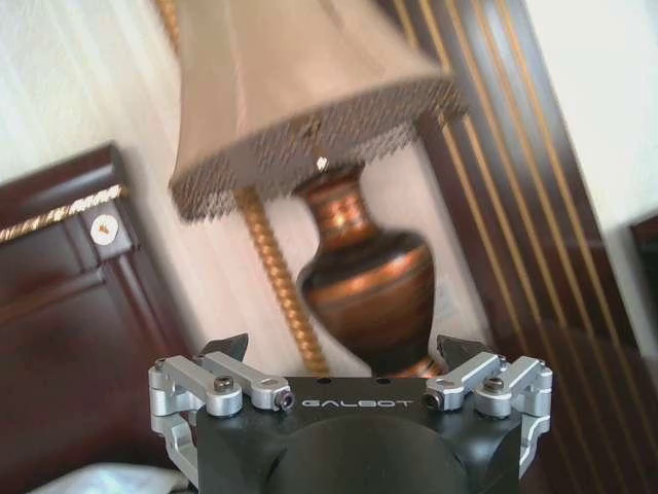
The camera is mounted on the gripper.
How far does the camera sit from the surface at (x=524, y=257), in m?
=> 0.934
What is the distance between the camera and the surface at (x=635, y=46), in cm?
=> 98.2
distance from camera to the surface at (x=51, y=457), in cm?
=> 82.3
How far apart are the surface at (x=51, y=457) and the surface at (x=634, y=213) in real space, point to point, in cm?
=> 146.5
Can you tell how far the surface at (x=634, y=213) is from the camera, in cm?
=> 102.1
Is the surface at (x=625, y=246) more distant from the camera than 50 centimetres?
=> yes
